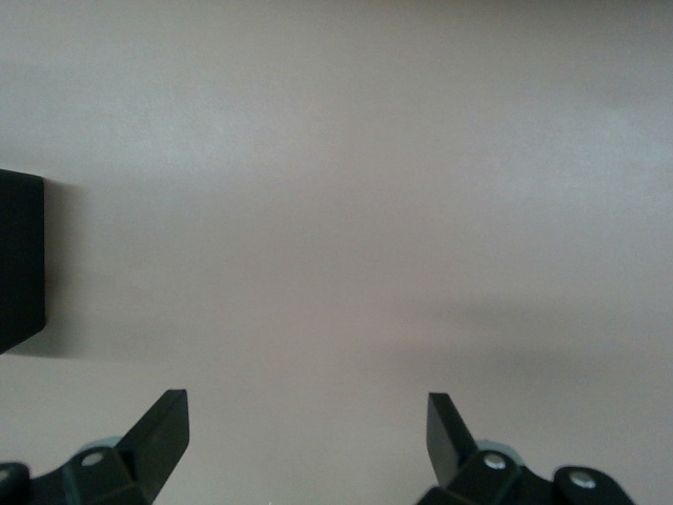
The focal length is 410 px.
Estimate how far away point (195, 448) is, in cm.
60.1
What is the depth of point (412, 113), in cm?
54.2
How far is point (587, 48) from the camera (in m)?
0.530
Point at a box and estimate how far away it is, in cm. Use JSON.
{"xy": [19, 263], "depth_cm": 51.1}
